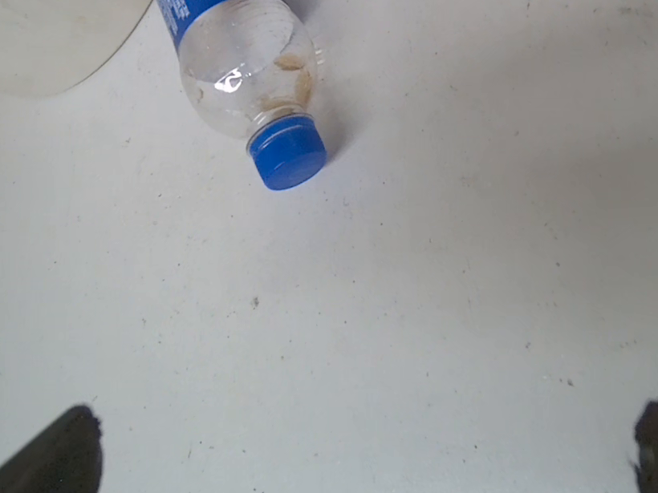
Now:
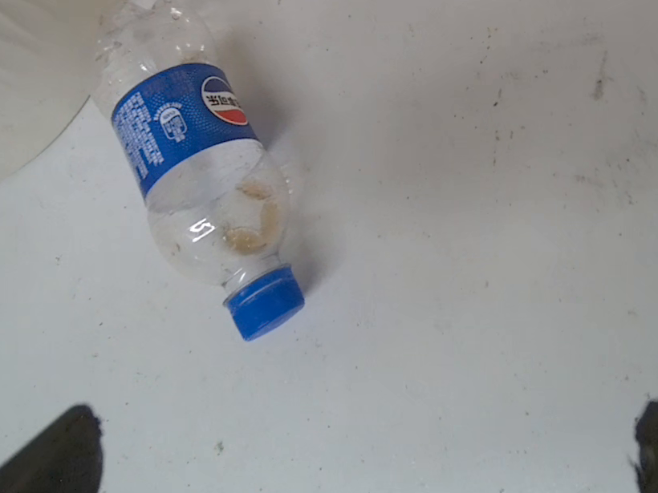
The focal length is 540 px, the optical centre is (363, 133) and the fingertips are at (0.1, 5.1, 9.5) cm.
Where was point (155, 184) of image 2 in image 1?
[183, 36]
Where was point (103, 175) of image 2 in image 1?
[163, 64]
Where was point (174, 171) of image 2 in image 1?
[198, 21]
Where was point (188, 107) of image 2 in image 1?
out of view
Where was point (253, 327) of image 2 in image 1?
[271, 170]
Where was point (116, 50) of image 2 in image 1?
out of view
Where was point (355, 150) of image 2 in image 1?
[385, 13]
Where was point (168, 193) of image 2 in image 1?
[194, 43]
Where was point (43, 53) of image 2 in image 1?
out of view
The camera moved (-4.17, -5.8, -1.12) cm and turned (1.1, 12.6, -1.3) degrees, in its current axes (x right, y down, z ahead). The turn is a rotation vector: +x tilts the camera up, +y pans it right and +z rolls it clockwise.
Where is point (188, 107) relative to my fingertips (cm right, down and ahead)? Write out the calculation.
Same point in image 1: out of view, so can't triangulate
Depth by eye ≈ 23.5 cm
Right of the camera ≈ -7.7 cm
Down from the camera ≈ -1.0 cm
Offset = (right, down, depth) − fingertips = (-7.7, -1.0, 23.5) − (0.1, 5.1, 9.5) = (-7.8, -6.1, 14.0) cm
Would the fingertips close on that exact spot? no
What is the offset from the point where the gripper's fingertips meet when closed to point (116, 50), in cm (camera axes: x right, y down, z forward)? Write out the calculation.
Same point in image 1: out of view, so can't triangulate
Depth by eye ≈ 26.0 cm
Right of the camera ≈ -11.9 cm
Down from the camera ≈ -3.7 cm
Offset = (right, down, depth) − fingertips = (-11.9, -3.7, 26.0) − (0.1, 5.1, 9.5) = (-12.0, -8.8, 16.5) cm
Would the fingertips close on that exact spot? no
